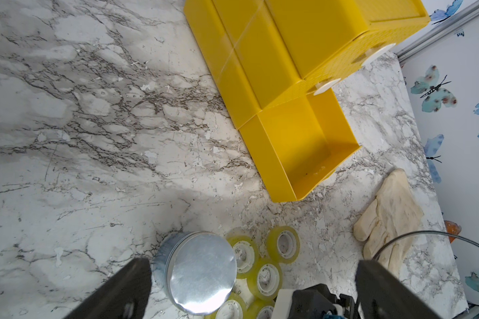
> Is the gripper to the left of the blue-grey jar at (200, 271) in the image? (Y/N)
N
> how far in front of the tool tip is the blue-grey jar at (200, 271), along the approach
6.7 centimeters
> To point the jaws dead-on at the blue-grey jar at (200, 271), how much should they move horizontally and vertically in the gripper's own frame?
left: 4.6 centimeters, down: 9.7 centimeters
